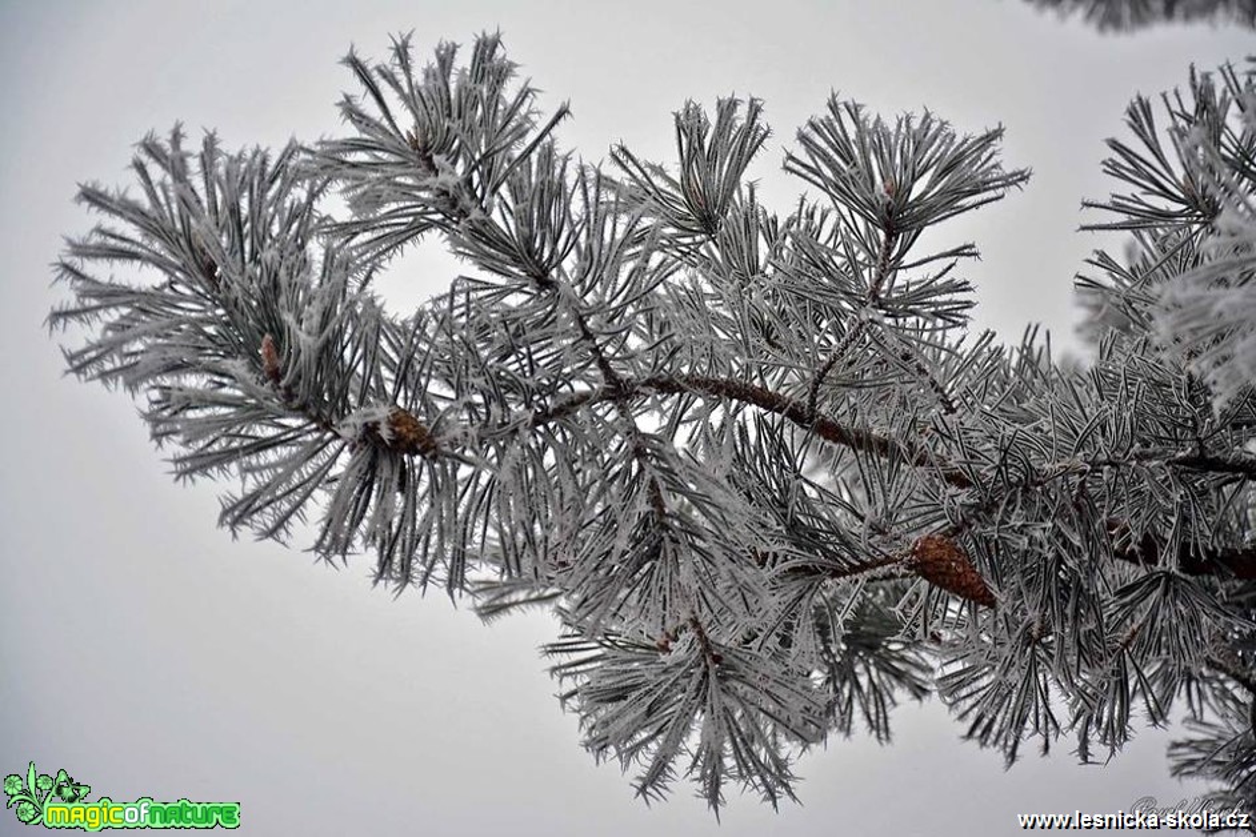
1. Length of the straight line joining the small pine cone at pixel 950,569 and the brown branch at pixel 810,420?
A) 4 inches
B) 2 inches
A
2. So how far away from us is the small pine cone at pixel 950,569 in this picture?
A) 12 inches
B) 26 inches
B
